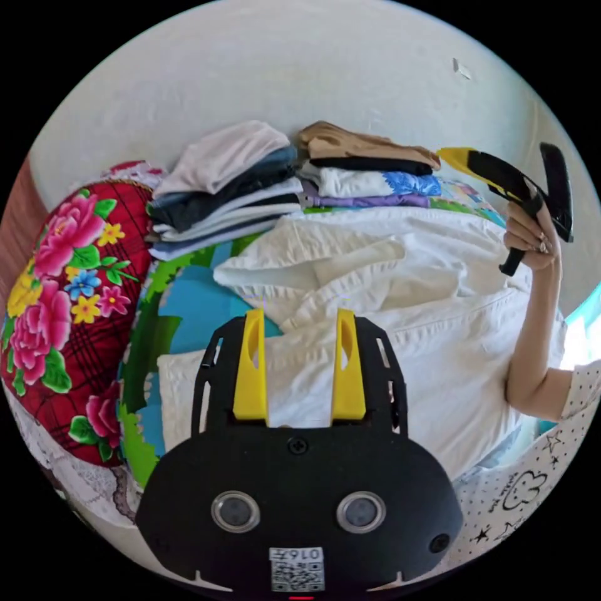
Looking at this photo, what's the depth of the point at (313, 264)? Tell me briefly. Estimated at 37.7 centimeters.
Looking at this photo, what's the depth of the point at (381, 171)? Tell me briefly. Estimated at 44.8 centimeters.
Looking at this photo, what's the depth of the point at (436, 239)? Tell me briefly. Estimated at 42.0 centimeters.
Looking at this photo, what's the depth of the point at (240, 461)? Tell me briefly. Estimated at 4.0 centimeters.
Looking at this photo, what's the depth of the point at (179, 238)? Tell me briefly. Estimated at 41.5 centimeters.
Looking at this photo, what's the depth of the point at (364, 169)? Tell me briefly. Estimated at 45.4 centimeters.
